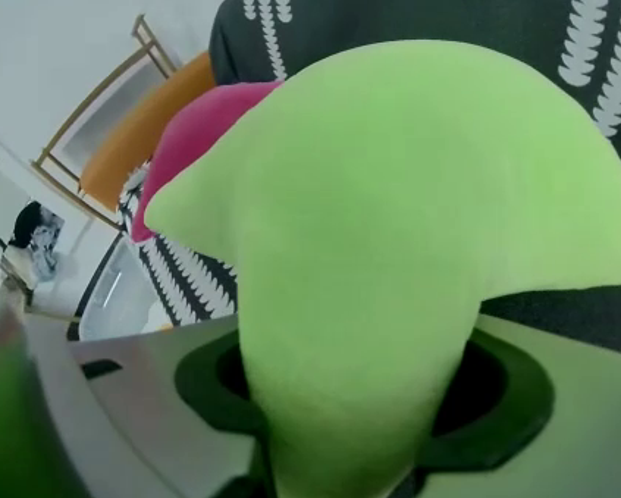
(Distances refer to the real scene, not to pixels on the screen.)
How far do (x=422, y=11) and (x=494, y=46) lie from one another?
0.449 feet

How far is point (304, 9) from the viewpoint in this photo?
30.7 cm

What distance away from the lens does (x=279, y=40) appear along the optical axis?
0.39 m

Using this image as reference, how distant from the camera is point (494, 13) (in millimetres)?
128

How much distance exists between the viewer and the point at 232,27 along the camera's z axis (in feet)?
1.38

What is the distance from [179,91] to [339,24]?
1.552 feet

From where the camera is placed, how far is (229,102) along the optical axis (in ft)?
0.91

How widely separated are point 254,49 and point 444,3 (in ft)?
1.57

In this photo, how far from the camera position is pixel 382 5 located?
0.23 meters

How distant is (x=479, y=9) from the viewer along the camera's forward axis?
0.14 m

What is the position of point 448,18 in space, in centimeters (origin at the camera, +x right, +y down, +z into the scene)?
(19.7, -35.4, 17.8)

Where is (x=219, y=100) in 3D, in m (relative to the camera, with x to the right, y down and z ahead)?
(-0.146, -0.208, 0.281)

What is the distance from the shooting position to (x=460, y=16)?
0.541ft

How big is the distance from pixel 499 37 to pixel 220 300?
57.0 centimetres

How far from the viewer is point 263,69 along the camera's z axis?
479mm

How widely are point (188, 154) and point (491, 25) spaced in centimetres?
48.8

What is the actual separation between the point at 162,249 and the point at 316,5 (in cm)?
58.7

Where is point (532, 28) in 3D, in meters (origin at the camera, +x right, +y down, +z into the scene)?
(0.292, -0.294, 0.105)
